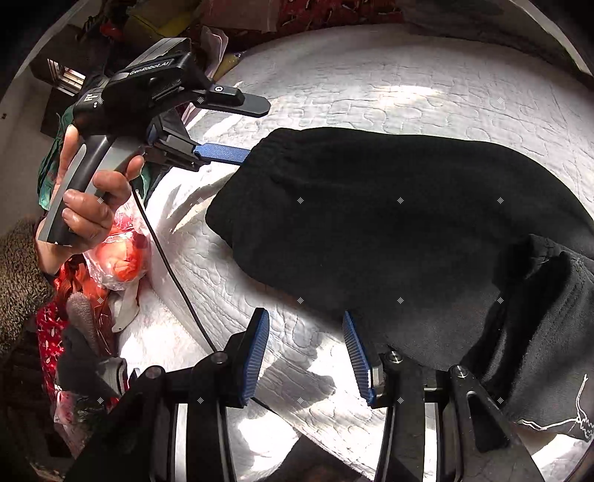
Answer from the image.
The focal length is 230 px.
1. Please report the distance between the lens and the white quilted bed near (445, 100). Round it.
17 centimetres
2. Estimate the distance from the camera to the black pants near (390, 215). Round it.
16 centimetres
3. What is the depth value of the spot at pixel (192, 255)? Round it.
31 centimetres
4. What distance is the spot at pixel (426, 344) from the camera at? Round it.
13 centimetres
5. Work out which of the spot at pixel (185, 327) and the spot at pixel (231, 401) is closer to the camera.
the spot at pixel (231, 401)
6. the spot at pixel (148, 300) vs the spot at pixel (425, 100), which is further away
the spot at pixel (148, 300)
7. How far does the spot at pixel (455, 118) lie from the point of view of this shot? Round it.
16 centimetres
